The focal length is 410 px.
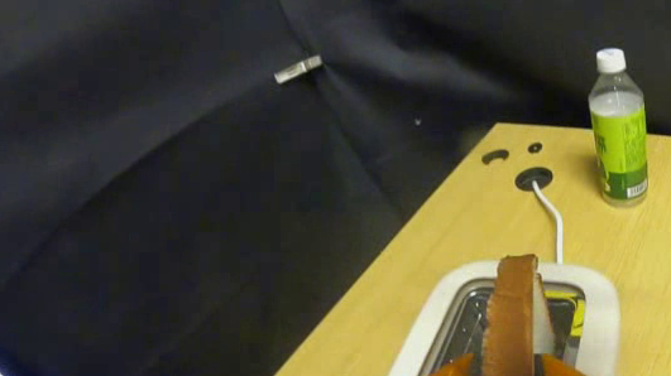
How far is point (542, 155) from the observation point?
59.9 centimetres

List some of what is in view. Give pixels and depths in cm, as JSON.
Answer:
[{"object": "toaster", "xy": [598, 321], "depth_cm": 17.7}]

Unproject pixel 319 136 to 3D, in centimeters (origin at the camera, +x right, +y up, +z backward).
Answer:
(-4.1, 12.7, -92.2)

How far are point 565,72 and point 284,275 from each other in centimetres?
72.0

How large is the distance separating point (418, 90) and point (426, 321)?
2.210 ft

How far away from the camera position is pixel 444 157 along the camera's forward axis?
3.035 feet

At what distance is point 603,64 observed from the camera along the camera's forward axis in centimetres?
34.9

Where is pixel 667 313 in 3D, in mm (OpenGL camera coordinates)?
(301, -144, -282)

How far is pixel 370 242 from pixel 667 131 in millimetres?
718

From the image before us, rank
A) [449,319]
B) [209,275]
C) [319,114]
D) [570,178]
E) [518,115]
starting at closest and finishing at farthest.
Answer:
1. [449,319]
2. [570,178]
3. [518,115]
4. [209,275]
5. [319,114]

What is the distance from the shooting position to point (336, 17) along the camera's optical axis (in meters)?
0.805

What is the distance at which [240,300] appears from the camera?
0.838 m

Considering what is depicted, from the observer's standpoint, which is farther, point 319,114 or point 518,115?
point 319,114

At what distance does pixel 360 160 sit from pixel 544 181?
50.3 centimetres

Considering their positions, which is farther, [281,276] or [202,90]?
[281,276]

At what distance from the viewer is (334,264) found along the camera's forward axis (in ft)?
3.142

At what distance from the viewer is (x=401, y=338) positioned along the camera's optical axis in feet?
1.501

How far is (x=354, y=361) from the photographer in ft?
1.529
